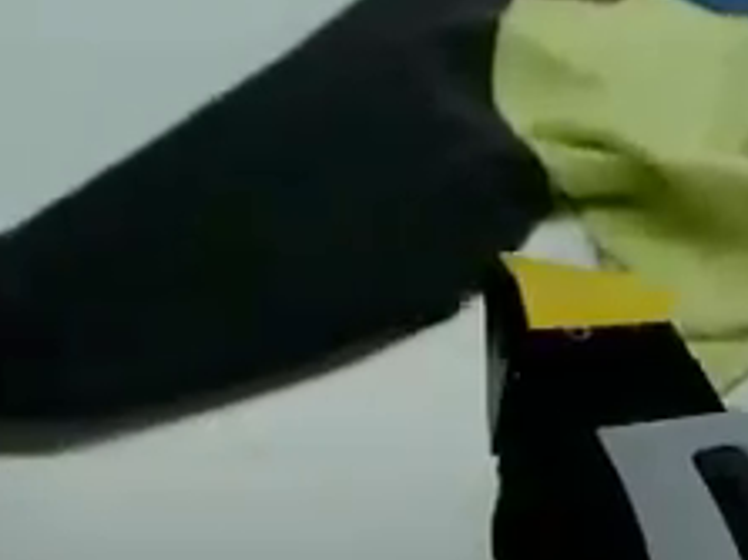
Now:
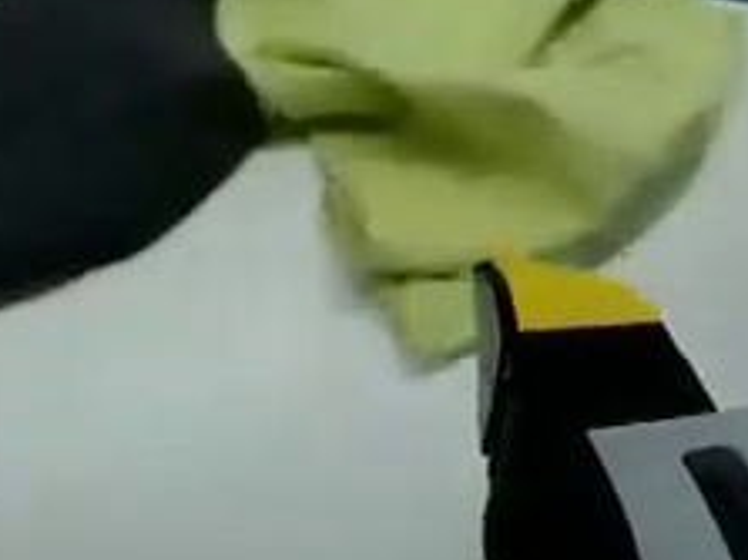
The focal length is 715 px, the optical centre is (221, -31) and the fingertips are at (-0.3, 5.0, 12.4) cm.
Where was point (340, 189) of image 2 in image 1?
[610, 263]
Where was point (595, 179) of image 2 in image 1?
out of view
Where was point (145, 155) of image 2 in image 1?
[449, 227]
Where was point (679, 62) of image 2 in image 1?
out of view
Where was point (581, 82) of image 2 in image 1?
out of view
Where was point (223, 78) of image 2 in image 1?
[514, 157]
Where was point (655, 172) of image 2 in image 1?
out of view
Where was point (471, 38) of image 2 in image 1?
[704, 123]
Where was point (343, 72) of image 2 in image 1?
[614, 154]
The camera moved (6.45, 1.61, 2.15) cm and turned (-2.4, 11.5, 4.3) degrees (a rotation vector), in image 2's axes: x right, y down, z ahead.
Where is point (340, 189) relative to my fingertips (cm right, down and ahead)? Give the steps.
Same point in image 1: (610, 263)
Lens distortion: too large to triangulate
Depth ≈ 22.6 cm
Right of the camera ≈ 3.9 cm
Down from the camera ≈ 7.3 cm
Offset = (right, down, depth) − fingertips = (3.9, 7.3, 22.6) − (-0.3, 5.0, 12.4) = (4.2, 2.3, 10.2) cm
Between the fingers? no
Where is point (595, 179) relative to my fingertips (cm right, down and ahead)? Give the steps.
Same point in image 1: out of view, so can't triangulate
Depth ≈ 21.0 cm
Right of the camera ≈ 12.6 cm
Down from the camera ≈ 7.1 cm
Offset = (right, down, depth) − fingertips = (12.6, 7.1, 21.0) − (-0.3, 5.0, 12.4) = (12.9, 2.1, 8.6) cm
Between the fingers? no
